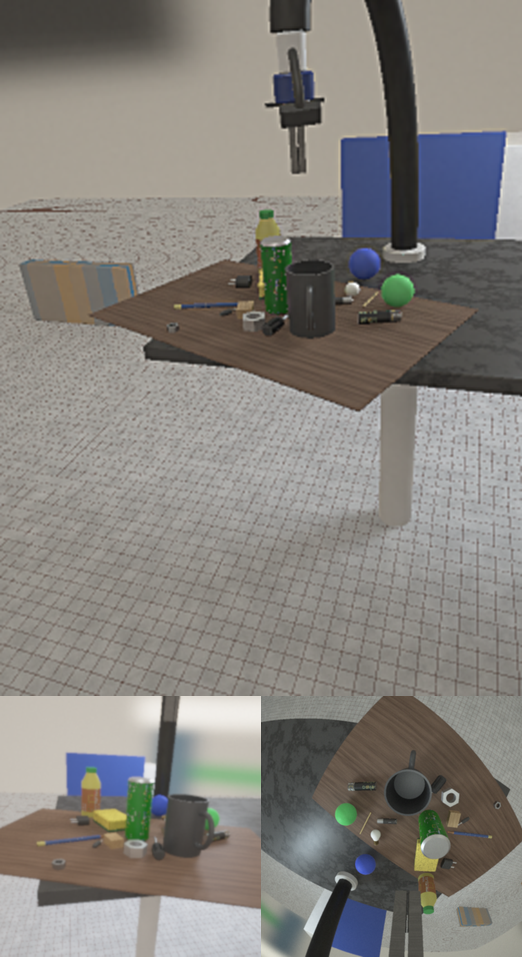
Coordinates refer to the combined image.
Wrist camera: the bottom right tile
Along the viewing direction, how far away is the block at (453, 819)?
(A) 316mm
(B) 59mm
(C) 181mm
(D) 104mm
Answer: A
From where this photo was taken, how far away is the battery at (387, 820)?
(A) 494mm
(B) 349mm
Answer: B
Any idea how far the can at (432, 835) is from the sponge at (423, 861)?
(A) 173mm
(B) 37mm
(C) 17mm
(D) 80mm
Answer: A
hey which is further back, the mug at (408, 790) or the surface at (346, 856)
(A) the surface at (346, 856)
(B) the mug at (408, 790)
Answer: A
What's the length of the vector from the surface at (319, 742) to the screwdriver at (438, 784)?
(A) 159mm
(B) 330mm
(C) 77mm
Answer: B
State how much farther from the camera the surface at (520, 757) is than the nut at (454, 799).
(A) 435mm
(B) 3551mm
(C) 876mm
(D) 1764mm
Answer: A
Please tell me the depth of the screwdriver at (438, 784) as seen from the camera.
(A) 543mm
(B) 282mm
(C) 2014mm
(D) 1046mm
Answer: B
